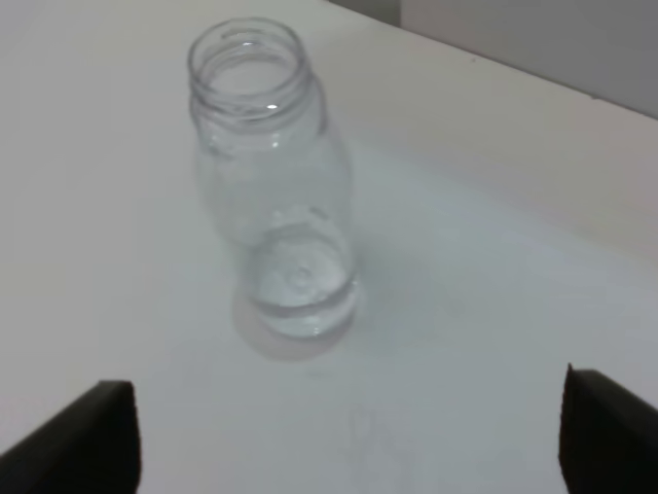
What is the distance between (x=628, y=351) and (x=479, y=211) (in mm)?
118

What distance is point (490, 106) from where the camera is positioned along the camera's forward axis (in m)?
0.455

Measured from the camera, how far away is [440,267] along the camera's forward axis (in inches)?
14.72

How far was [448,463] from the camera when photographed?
30.7 cm

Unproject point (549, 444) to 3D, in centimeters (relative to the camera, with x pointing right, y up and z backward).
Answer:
(10.8, -9.7, -31.4)

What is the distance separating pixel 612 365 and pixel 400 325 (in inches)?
4.51

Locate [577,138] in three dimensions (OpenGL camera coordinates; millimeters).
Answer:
(170, 76, -438)

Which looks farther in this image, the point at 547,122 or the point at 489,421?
the point at 547,122

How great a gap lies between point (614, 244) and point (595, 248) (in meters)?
0.013

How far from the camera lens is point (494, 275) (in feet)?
1.217

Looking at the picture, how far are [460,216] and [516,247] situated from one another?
0.130ft

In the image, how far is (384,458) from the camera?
1.015ft

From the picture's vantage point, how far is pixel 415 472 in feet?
0.999

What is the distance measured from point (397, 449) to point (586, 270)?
0.160 meters

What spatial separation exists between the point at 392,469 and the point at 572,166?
9.47 inches

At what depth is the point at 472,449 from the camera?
0.311 meters

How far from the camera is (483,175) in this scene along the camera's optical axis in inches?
16.49

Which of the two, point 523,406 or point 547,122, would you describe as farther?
point 547,122

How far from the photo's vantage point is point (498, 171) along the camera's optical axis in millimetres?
421

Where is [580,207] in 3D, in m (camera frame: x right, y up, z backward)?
(0.159, 0.026, -0.403)
